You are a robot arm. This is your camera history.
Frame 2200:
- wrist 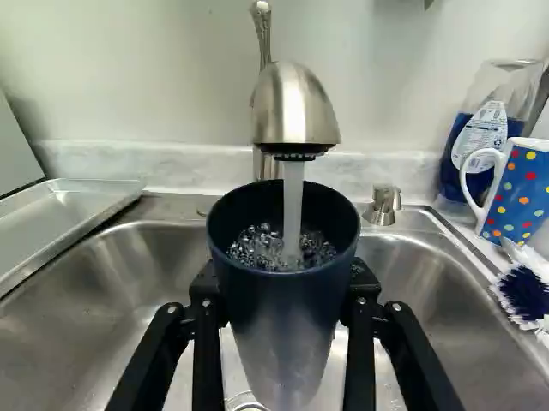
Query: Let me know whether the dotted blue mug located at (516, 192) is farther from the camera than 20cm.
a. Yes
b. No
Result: a
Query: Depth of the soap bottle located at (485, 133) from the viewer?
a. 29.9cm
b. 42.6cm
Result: a
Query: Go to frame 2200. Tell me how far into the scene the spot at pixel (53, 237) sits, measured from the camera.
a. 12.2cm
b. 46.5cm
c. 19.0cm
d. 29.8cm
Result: d
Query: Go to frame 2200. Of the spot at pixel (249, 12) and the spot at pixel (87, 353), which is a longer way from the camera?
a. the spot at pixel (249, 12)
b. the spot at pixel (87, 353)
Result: a
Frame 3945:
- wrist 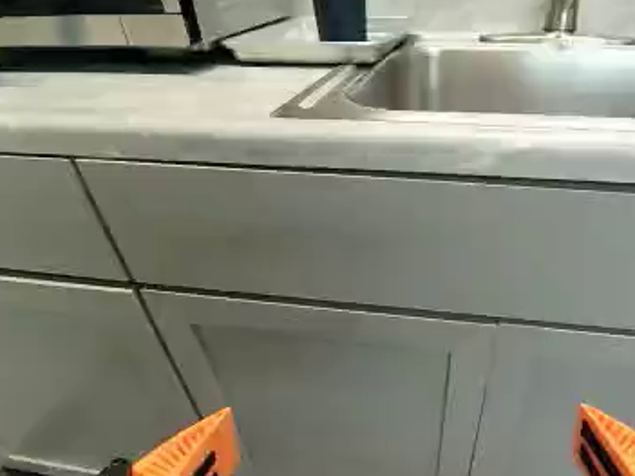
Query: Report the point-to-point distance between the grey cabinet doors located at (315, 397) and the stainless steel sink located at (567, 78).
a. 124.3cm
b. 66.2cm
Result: b
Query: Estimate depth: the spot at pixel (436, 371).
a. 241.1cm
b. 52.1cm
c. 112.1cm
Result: b
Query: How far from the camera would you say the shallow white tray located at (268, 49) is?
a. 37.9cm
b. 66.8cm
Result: b
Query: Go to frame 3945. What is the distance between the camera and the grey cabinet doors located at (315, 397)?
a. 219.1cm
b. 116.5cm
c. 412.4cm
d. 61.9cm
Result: d
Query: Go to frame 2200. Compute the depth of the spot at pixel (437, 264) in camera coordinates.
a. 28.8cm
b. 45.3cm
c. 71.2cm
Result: a
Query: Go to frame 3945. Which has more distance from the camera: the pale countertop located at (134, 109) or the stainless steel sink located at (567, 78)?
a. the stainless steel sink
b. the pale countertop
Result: a
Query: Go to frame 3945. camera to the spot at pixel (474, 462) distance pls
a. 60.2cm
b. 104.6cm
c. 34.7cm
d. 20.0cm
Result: a
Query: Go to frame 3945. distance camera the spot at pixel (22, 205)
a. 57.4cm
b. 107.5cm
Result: a
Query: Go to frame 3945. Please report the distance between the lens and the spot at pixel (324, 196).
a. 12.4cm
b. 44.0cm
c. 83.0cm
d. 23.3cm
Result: b
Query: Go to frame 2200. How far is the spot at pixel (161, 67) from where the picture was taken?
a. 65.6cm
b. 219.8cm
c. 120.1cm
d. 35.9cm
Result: d
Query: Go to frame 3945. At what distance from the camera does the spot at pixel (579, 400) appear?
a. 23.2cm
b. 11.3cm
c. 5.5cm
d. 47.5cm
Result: d
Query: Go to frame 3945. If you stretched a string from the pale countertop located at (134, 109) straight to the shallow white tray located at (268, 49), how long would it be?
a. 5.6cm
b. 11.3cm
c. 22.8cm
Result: c
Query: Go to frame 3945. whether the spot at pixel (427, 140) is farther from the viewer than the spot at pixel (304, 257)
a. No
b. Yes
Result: a
